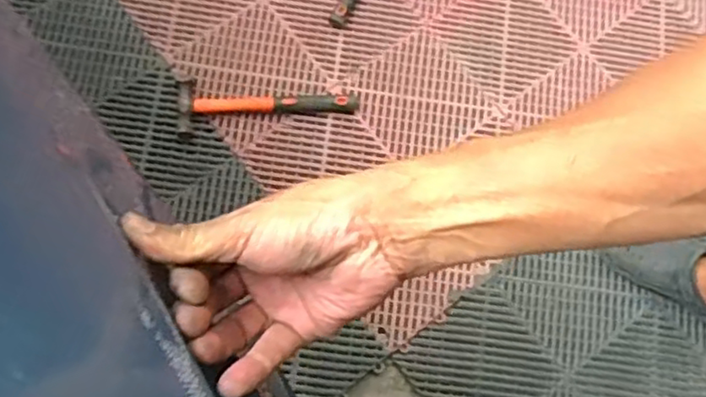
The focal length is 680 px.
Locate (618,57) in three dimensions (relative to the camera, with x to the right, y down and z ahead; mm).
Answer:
(469, -248, 1191)

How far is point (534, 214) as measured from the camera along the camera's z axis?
31.9cm

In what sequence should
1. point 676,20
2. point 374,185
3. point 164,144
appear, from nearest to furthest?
point 374,185 < point 164,144 < point 676,20

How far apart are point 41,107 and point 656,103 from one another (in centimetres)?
33.3

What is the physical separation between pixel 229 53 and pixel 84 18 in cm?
25.6

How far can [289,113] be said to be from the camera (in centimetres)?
111.4

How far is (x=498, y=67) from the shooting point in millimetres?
1175

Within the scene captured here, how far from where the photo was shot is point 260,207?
13.72 inches

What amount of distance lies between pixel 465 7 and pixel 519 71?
6.01 inches

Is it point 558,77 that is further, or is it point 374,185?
point 558,77

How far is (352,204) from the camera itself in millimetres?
339

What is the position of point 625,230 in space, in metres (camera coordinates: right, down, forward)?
(0.126, 0.015, 0.312)

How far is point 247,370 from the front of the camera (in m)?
0.341

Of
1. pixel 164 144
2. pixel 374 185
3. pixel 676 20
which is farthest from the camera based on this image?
pixel 676 20

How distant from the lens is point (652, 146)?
0.292m

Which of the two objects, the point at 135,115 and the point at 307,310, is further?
the point at 135,115

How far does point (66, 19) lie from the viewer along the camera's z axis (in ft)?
3.784

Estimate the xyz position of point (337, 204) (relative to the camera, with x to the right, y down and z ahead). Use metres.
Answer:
(-0.008, 0.003, 0.340)

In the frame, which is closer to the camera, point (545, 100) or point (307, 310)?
point (307, 310)

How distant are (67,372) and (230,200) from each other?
75.5 cm

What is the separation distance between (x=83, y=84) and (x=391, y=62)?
1.696 feet

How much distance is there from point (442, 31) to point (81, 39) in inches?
24.33

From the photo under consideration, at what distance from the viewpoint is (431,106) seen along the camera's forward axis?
1.142 meters
